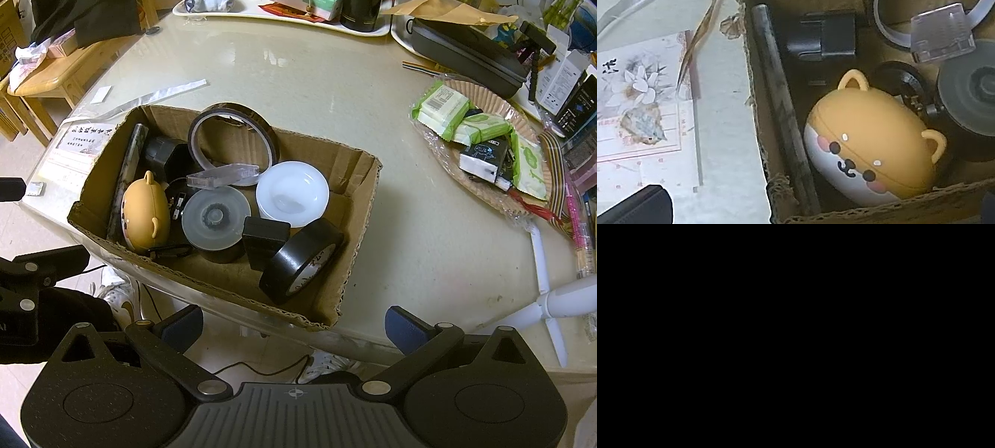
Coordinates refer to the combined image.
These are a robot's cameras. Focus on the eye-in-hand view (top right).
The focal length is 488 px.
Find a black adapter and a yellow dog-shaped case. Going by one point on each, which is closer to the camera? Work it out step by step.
Black adapter: pixel (823, 40), depth ≈ 25.6 cm
Yellow dog-shaped case: pixel (870, 148), depth ≈ 22.2 cm
Depths: 22.2 < 25.6
Closer: yellow dog-shaped case
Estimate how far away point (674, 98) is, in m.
0.294
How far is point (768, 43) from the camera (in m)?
0.244
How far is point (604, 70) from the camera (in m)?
0.305
